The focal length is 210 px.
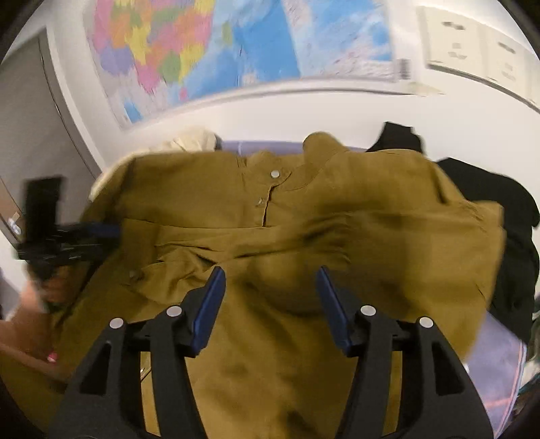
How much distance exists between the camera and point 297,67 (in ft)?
0.741

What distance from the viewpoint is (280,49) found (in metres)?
0.216

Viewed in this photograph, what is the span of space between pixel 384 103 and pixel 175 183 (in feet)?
0.999

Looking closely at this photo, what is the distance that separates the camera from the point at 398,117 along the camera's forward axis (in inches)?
8.07

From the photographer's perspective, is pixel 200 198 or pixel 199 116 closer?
pixel 200 198

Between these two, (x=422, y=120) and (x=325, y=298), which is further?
(x=422, y=120)

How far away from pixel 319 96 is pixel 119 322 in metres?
0.301

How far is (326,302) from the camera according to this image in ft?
0.304

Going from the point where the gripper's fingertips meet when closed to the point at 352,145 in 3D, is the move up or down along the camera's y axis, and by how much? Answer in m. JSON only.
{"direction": "up", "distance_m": 0.140}

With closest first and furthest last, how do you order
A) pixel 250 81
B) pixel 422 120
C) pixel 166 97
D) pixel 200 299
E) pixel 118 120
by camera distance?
1. pixel 200 299
2. pixel 422 120
3. pixel 250 81
4. pixel 166 97
5. pixel 118 120

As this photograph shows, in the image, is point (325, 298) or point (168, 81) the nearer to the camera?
point (325, 298)

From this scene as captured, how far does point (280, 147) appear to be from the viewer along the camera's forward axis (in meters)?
0.345

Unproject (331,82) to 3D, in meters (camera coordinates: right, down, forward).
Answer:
(0.077, -0.172, 0.220)

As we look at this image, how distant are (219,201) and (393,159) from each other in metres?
0.221

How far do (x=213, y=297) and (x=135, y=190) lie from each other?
265 millimetres

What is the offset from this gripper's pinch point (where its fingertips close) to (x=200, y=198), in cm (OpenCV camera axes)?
(-9.8, -6.6, 15.5)

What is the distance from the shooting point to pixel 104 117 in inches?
21.48

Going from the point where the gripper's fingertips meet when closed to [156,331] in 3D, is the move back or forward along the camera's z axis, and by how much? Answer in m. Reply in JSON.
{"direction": "back", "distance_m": 0.068}

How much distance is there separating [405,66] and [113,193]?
0.424 metres

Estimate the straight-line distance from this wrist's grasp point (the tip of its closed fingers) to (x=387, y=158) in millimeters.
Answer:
171

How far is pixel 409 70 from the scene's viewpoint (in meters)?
0.155

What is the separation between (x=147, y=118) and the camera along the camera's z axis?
0.454 meters

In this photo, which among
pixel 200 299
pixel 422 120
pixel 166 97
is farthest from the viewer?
pixel 166 97

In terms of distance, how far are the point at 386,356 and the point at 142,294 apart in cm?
28.5

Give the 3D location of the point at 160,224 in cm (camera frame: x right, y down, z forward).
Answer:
(-15.7, 0.7, 27.6)

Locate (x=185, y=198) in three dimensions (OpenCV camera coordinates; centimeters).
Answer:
(-12.0, -2.9, 28.3)

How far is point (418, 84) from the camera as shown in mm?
162
